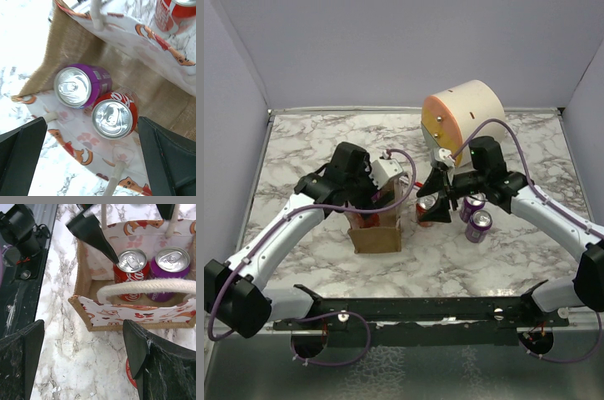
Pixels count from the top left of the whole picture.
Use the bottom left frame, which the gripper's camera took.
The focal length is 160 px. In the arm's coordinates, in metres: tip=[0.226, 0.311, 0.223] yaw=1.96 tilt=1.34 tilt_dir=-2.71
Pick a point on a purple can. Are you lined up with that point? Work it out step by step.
Purple can: pixel (172, 259)
Going straight down, the gripper lands at: (103, 354)
Gap right in the picture ≈ 0.134 m
Gap up in the picture ≈ 0.132 m
Picture right, in the arm's axes = (cos(yaw), sin(yaw)) = (cos(1.96), sin(1.96)) = (-0.379, 0.925)
Picture up, in the arm's axes = (-sin(yaw), cos(yaw)) = (-0.925, -0.379)
Move = gap right × picture right + gap up × picture up = 0.134 × (-0.379, 0.925) + 0.132 × (-0.925, -0.379) = (-0.173, 0.074) m
Goal = tip + move = (0.226, 0.311) + (-0.173, 0.074) = (0.053, 0.385) m
Distance to move = √((-0.173)² + 0.074²) = 0.188 m
Lined up (within 0.02 m)? 0.188 ≥ 0.02, so no
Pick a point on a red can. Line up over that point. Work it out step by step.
Red can: pixel (132, 265)
Going straight down, the gripper lands at: (103, 354)
Gap right in the picture ≈ 0.067 m
Gap up in the picture ≈ 0.127 m
Picture right, in the arm's axes = (cos(yaw), sin(yaw)) = (cos(1.96), sin(1.96)) = (-0.379, 0.925)
Picture up, in the arm's axes = (-sin(yaw), cos(yaw)) = (-0.925, -0.379)
Move = gap right × picture right + gap up × picture up = 0.067 × (-0.379, 0.925) + 0.127 × (-0.925, -0.379) = (-0.143, 0.014) m
Goal = tip + move = (0.226, 0.311) + (-0.143, 0.014) = (0.083, 0.325) m
Distance to move = √((-0.143)² + 0.014²) = 0.144 m
Lined up before moving (within 0.02 m)? 0.144 ≥ 0.02, so no
